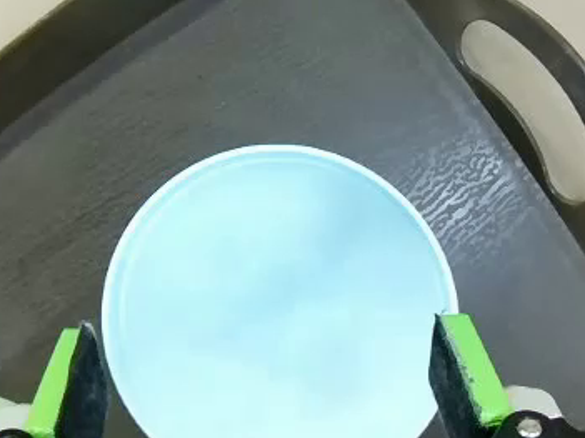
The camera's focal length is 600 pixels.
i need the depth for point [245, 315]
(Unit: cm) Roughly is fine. 19 centimeters
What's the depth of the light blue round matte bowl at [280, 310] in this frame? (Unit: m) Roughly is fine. 0.19 meters
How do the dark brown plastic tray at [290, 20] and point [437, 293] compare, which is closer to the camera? point [437, 293]
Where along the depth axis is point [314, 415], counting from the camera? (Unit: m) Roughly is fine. 0.19 meters
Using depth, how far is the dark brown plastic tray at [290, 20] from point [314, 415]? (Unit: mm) 159 millimeters
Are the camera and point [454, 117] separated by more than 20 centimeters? yes
